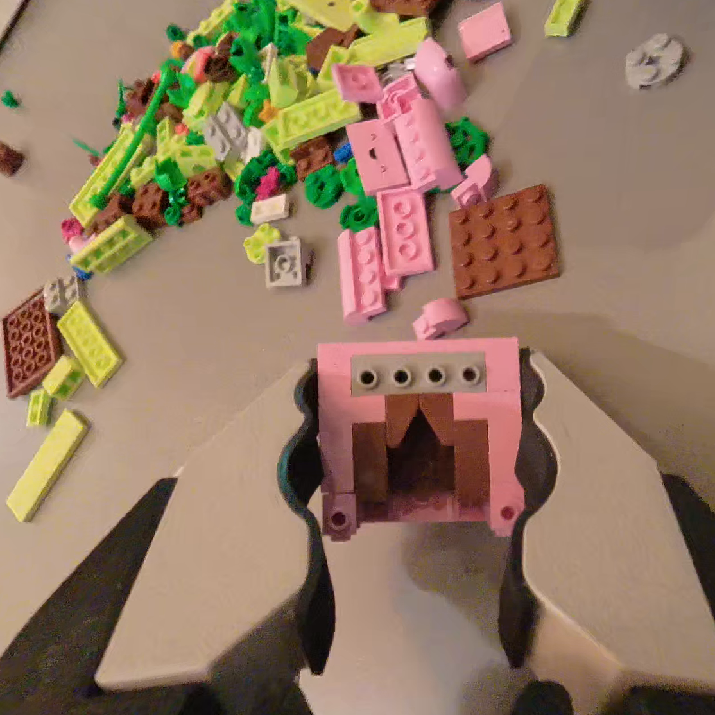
### What's the range from the camera to the brown square plate at [504, 241]?
Its depth is about 6.5 inches.

### Distance of the point at [528, 69] from the lens?
I'd estimate 7.3 inches.

### whats closer to the camera the point at [663, 163] or the point at [191, 129]
That would be the point at [663, 163].

### Which is at a greater distance from the camera, the point at [472, 403] or the point at [32, 630]?
The point at [472, 403], by depth.

### How far away does the point at [52, 672] sit from the point where this was shot?
About 2.5 inches.

### Could you estimate how far the point at [225, 508] is from the camera?
That's 3.4 inches.

